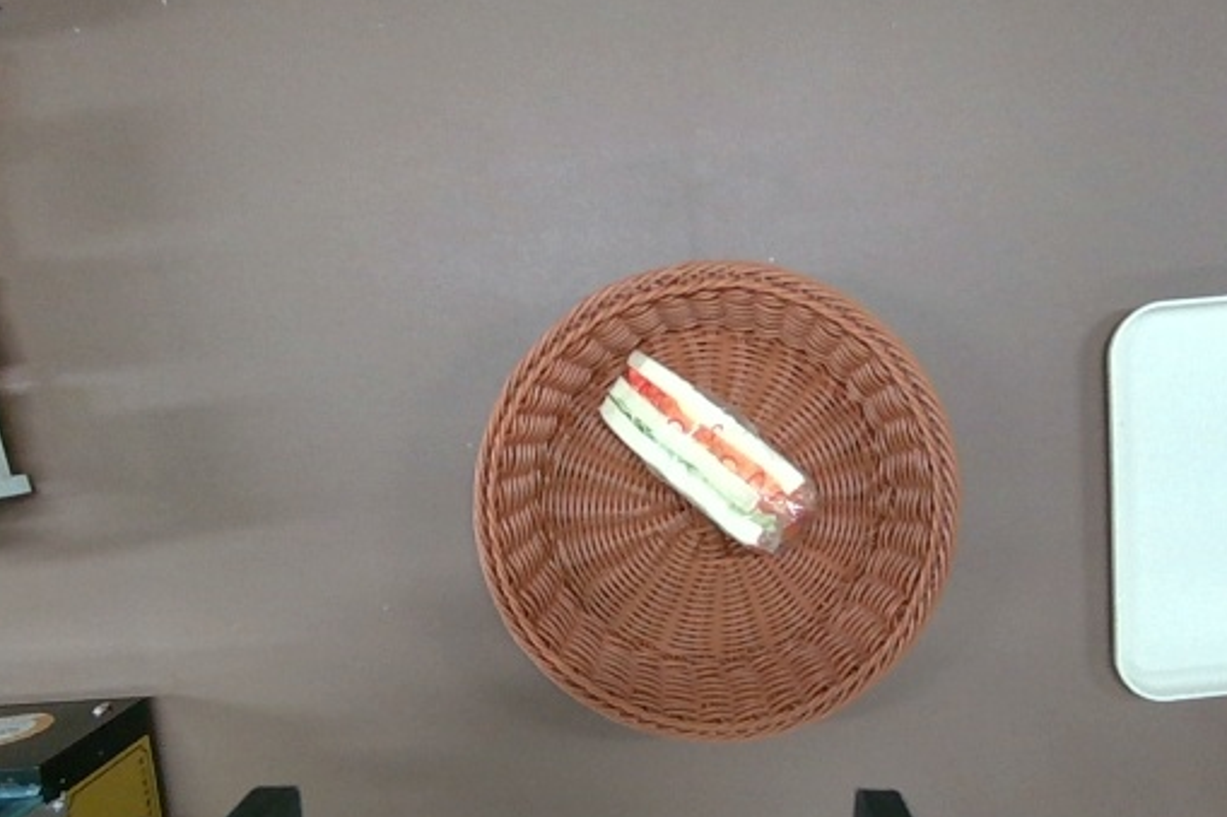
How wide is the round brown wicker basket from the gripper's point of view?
0.288 meters or so.
